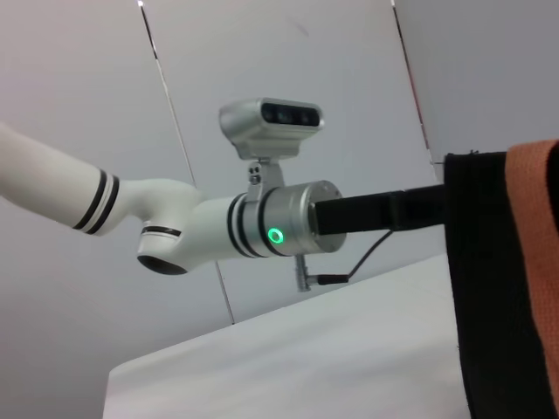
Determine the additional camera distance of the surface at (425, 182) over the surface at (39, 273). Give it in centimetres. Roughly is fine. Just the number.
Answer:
14
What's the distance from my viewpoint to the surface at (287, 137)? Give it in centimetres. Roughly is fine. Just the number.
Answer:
45
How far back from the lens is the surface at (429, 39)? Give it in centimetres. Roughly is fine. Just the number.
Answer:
83
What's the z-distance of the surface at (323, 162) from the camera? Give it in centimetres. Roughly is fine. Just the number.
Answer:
87
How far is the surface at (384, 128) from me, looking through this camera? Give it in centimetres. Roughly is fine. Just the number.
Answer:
89
